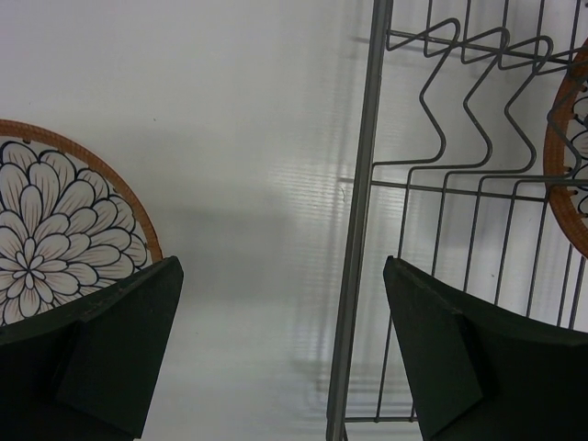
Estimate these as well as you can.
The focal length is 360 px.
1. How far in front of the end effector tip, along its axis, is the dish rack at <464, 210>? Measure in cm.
approximately 11.8 cm
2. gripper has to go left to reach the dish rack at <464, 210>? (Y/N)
N
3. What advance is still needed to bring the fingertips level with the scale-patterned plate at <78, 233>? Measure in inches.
approximately 3.1 in
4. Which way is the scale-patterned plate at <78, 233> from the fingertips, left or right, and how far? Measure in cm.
left 15.0 cm
